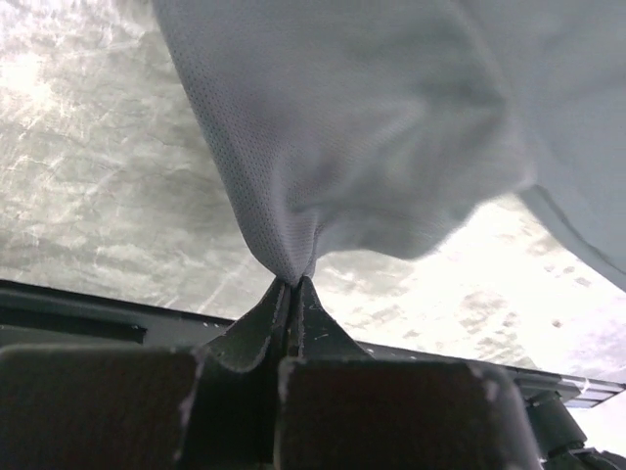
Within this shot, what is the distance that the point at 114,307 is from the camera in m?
0.184

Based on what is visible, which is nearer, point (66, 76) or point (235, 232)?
point (66, 76)

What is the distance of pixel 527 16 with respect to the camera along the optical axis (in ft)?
0.439

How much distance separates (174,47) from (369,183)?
8.9cm

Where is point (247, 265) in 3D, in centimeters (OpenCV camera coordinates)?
(-3.1, 1.4, 18.9)

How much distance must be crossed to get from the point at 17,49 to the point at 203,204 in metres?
0.074

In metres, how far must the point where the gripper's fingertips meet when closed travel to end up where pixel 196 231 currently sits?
0.051

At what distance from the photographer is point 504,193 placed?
0.533ft

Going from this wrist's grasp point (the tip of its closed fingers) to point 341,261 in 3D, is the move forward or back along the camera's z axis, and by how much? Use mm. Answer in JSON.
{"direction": "forward", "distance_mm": 56}

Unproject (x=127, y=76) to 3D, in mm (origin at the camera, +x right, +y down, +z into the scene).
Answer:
(-56, -49, 116)

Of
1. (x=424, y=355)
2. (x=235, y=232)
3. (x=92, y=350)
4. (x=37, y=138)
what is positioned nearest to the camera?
(x=92, y=350)

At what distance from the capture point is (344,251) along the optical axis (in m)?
0.197

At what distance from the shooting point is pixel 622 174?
0.685 feet

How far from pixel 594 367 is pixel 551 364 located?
114mm

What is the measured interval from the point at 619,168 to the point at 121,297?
0.266 metres

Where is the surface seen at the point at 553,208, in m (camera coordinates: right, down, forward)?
(0.135, -0.016, 0.211)

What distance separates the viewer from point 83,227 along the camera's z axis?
0.149 metres

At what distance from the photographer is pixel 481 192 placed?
163 millimetres

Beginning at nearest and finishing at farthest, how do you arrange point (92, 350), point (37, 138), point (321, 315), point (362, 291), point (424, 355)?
point (92, 350) < point (321, 315) < point (37, 138) < point (362, 291) < point (424, 355)

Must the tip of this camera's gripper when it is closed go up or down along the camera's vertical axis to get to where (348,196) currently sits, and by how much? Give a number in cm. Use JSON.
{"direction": "up", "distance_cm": 3.5}

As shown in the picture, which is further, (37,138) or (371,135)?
(371,135)

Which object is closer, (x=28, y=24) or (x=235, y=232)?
(x=28, y=24)

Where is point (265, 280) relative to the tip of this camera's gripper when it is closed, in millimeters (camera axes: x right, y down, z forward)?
(-18, 5, 51)

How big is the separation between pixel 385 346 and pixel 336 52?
0.224 m

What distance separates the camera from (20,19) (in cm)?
10.0

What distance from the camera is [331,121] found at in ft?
0.465

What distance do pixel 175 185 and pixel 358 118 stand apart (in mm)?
74
